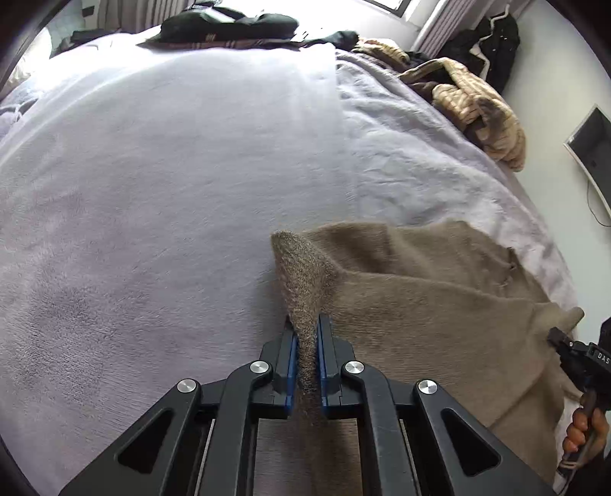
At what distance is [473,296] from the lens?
16.0 centimetres

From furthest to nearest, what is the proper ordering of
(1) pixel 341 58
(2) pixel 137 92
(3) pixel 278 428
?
(1) pixel 341 58 → (2) pixel 137 92 → (3) pixel 278 428

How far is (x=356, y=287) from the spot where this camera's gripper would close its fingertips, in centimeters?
3.6

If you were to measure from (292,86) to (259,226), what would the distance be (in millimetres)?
245

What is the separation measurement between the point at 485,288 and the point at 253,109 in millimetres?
297

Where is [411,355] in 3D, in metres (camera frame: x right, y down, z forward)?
(0.064, 0.059, 0.126)

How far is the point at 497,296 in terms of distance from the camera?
195 mm

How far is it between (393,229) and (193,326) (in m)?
0.16

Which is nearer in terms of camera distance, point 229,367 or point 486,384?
point 229,367

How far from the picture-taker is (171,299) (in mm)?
107

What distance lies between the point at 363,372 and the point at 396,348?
0.06 metres

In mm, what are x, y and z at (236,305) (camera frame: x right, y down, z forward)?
(-38, 24, 120)

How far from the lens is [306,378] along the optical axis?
0.307 feet

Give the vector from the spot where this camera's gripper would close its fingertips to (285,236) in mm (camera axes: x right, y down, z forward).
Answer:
(-12, -48, 2)

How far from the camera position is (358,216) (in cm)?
18.4

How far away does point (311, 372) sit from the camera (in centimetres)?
9.4

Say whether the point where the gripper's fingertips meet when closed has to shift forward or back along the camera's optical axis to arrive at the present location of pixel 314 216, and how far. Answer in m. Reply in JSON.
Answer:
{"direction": "forward", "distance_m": 0.037}

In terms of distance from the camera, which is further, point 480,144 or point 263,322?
point 480,144

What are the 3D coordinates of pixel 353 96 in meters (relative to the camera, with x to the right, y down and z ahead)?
(0.078, -0.275, 0.323)

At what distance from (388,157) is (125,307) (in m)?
0.27

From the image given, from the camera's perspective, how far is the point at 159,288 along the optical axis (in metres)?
0.11

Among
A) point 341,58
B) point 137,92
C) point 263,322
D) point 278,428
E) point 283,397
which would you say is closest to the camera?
point 283,397

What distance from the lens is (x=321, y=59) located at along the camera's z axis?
0.37m

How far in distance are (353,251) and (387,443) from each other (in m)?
0.13

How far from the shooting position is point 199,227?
0.13 m

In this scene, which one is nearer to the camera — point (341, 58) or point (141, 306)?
point (141, 306)

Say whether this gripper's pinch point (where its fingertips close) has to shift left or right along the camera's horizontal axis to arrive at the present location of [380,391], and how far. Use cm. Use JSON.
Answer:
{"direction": "right", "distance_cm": 2.3}
